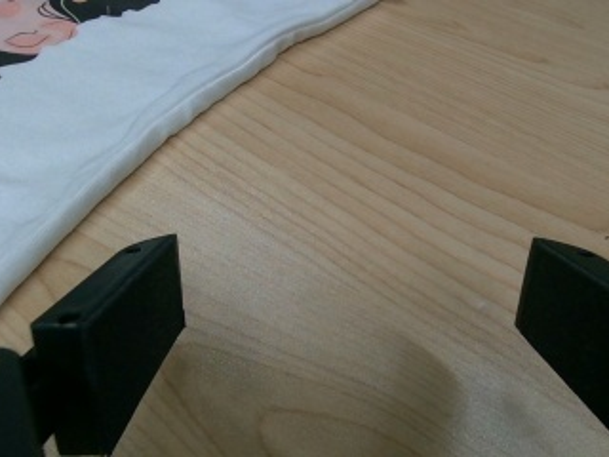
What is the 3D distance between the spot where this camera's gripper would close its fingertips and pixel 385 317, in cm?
2.4

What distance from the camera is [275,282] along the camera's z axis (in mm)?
121

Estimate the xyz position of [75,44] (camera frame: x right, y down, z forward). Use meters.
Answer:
(-0.094, -0.075, 0.170)

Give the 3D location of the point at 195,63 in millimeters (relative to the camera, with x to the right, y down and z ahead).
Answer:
(-45, -68, 170)

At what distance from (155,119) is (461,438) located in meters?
0.137

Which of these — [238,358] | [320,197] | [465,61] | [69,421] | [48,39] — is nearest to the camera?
[69,421]

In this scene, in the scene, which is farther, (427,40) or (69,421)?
(427,40)

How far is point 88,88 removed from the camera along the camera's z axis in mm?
155

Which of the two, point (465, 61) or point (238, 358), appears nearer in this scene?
point (238, 358)

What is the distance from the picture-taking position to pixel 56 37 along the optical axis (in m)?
0.172

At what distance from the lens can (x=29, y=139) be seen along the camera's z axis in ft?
0.450

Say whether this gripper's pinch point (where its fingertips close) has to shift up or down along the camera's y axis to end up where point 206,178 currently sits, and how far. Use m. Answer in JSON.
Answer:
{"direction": "up", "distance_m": 0.024}

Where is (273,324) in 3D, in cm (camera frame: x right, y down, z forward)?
(-0.9, 2.6, 11.3)

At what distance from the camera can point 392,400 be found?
0.345 feet

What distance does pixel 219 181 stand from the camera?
14.0 centimetres

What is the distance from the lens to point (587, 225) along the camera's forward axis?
149mm

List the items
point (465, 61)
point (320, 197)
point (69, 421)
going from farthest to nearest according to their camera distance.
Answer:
point (465, 61) → point (320, 197) → point (69, 421)

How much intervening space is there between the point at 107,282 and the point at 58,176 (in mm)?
80

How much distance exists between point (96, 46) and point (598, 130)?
0.223 meters

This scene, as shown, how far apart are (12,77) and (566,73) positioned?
0.252 meters

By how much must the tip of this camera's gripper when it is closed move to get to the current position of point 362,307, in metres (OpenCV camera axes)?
(0.006, 0.016, 0.007)

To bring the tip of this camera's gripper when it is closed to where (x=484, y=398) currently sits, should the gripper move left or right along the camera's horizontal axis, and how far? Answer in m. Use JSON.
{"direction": "right", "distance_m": 0.037}

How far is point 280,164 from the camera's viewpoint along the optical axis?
148 mm

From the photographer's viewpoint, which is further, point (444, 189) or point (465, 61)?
point (465, 61)

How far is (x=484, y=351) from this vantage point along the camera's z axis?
0.116m

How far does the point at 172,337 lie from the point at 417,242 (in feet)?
0.271

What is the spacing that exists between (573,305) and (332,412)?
59mm
